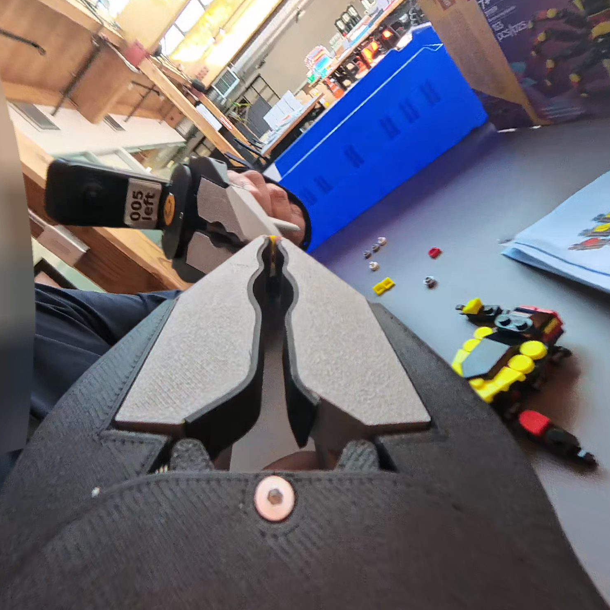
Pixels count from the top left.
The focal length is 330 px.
the point at <188, 343> depth from viewpoint: 3 inches
distance from camera to the point at <417, 108>: 13 inches
depth of the point at <205, 195>: 8 inches
